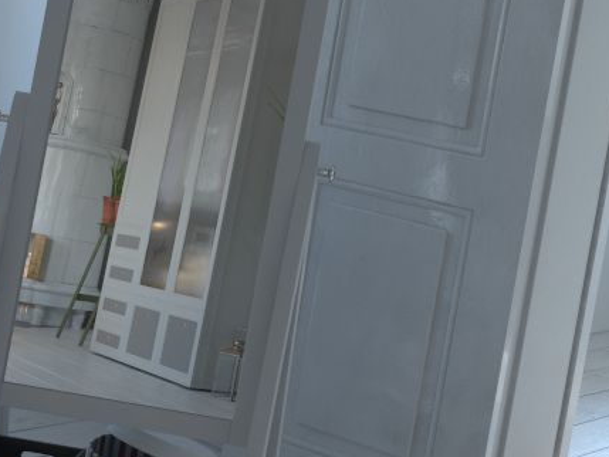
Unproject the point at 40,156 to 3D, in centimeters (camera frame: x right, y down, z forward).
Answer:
(-46, -13, 227)

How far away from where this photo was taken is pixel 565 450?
117 inches

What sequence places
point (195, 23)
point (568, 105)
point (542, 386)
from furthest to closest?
point (542, 386), point (568, 105), point (195, 23)

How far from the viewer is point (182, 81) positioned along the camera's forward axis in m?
2.25

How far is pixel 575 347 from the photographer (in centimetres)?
293

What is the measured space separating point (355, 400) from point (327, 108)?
0.66 m

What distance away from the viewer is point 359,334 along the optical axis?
2.85 meters

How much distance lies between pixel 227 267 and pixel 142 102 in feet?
1.07

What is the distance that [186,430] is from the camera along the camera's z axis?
89.2 inches

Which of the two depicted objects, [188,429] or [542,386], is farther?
[542,386]

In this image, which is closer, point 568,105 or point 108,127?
point 108,127

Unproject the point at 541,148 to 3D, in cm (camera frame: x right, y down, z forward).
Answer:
(50, -17, 260)

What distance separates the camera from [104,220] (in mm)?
2273

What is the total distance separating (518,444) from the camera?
280 centimetres

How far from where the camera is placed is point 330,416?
9.54 feet

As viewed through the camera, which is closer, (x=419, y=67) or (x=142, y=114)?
(x=142, y=114)

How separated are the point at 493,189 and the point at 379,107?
332 millimetres

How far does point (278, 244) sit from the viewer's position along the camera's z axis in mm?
2229

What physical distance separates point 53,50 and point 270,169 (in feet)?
1.42

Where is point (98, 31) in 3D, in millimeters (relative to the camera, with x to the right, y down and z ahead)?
(-361, -348, 2259)

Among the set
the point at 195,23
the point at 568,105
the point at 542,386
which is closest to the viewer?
the point at 195,23

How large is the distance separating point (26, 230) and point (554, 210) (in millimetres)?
1105

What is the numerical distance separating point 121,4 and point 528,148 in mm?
895
